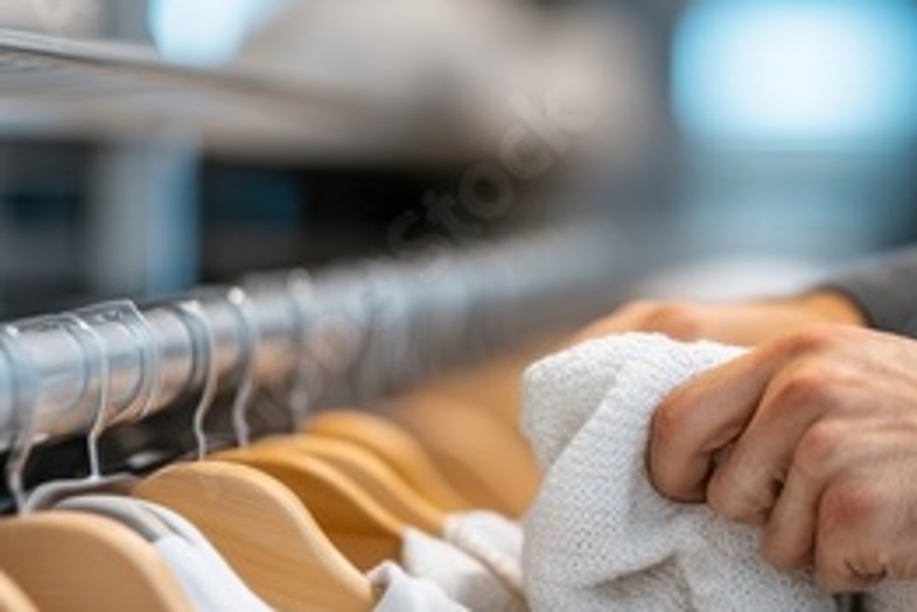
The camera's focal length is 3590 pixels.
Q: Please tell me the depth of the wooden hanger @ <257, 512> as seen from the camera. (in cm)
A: Maybe 155.6 cm.
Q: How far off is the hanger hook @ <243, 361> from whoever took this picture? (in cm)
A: Depth: 177.0 cm.
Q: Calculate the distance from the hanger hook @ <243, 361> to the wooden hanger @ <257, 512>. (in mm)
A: Somewhere around 230 mm.
